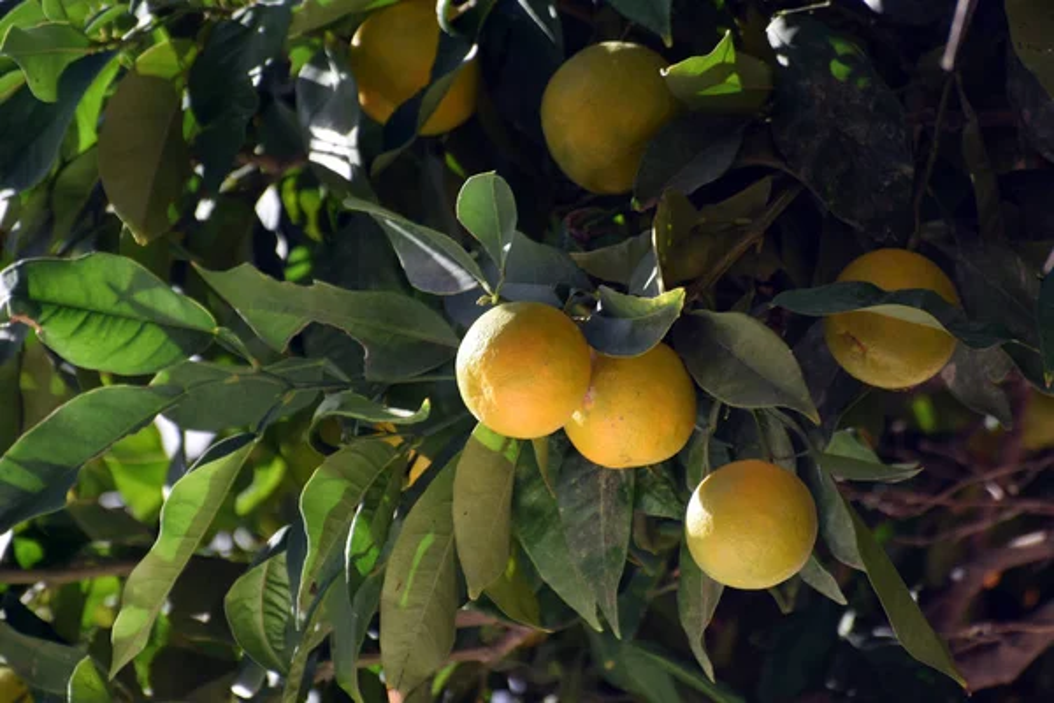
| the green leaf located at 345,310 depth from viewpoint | 102.1 cm |
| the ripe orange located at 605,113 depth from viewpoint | 106.3 cm |
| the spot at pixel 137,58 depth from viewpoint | 116.7 cm |
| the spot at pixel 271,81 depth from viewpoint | 122.9 cm |
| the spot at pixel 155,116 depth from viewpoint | 116.7 cm |
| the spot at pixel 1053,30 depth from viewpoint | 101.8 cm |
